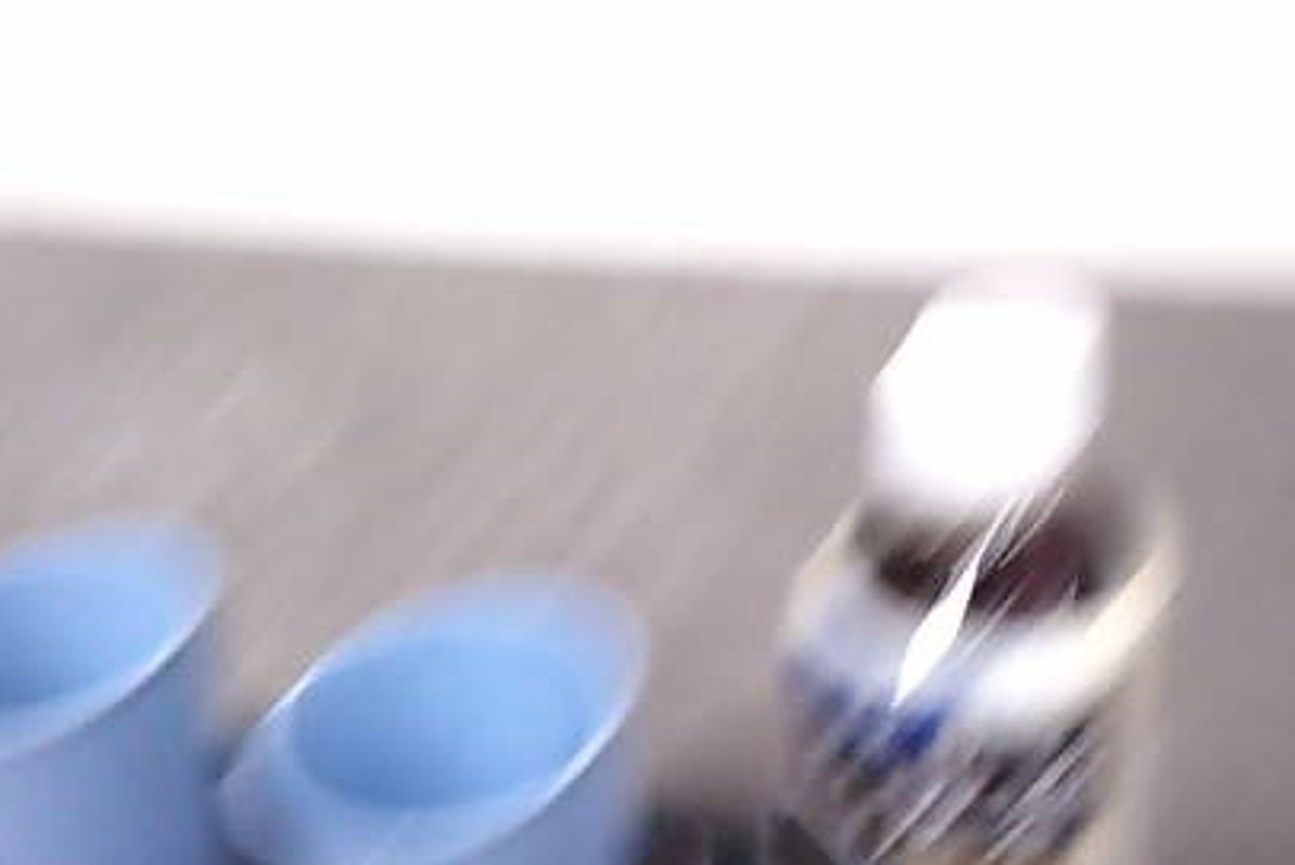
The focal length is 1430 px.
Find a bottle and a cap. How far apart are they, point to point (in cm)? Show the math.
Bottle: at (974, 620), depth ≈ 22.5 cm
Cap: at (990, 397), depth ≈ 22.2 cm
Difference in the image plane ≈ 3.5 cm
Depth difference = 22.5 - 22.2 = 0.3 cm
Total distance = sqrt(difference in the image plane^2 + depth difference^2) = sqrt(3.5^2 + 0.3^2) = 3.5 cm
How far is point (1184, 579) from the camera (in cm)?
52.6
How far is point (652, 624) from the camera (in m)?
0.537
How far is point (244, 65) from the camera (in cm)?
85.6
